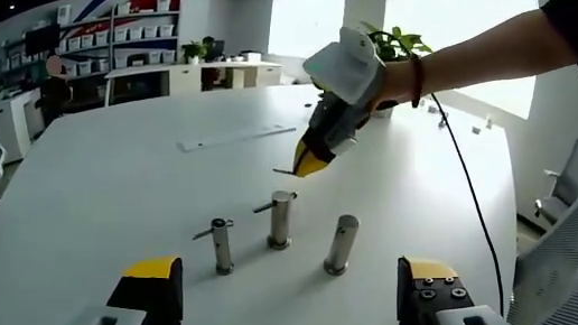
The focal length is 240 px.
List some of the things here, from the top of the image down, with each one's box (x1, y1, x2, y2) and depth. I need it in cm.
white storage bin: [159, 25, 175, 37], 396.2 cm
white storage bin: [143, 25, 159, 39], 378.3 cm
green potted plant: [181, 41, 207, 65], 287.4 cm
white desk: [105, 62, 281, 106], 250.5 cm
metal cylinder: [267, 191, 295, 250], 24.3 cm
metal cylinder: [324, 215, 360, 276], 21.4 cm
metal pin: [193, 219, 234, 276], 18.2 cm

